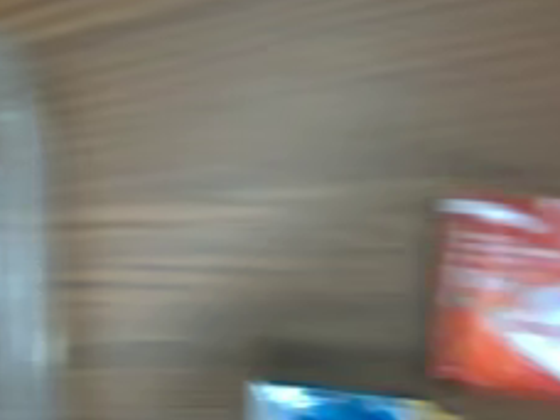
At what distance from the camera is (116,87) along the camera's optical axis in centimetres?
41.5

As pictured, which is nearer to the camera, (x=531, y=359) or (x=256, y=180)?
(x=531, y=359)

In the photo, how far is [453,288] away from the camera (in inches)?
16.40

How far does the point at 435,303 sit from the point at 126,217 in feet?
0.52

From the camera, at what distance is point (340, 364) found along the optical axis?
41.1cm

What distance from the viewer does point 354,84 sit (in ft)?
1.39

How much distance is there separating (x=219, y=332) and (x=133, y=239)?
2.55 inches

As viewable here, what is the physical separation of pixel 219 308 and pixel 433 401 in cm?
11.2

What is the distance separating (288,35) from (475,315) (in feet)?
0.54

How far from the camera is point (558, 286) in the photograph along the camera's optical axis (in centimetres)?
39.0

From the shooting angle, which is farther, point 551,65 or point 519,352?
point 551,65

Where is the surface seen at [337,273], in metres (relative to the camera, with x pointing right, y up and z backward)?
(0.027, -0.032, -0.414)

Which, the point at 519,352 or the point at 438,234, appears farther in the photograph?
the point at 438,234

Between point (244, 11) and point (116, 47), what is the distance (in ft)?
0.23

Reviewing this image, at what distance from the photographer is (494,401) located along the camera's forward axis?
0.41 metres

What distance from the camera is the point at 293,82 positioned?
1.379ft

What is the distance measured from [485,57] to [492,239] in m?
0.10

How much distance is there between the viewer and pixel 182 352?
40.6 cm

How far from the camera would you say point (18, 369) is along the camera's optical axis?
39.9cm

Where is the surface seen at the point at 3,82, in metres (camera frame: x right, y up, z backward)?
(-0.148, 0.069, -0.411)

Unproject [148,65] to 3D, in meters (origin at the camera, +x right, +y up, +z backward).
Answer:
(-0.070, 0.077, -0.417)
